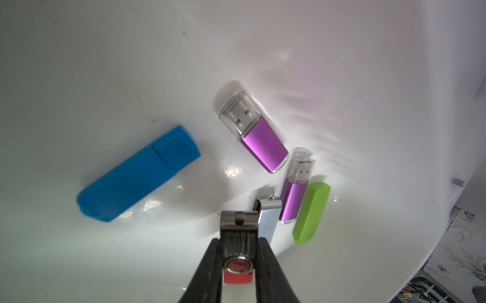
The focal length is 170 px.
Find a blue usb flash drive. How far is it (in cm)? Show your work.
Pixel: (147, 169)
Endpoints: (84, 213), (192, 140)
Span in pixels = sqrt((192 - 84)^2 + (213 - 140)^2) = 130 px
True span ≈ 5.5 cm
Distance = focal length * true span / span in pixels = 170 * 5.5 / 130 = 7.2 cm
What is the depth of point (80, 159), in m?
0.070
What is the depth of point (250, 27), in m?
0.069
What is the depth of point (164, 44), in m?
0.063
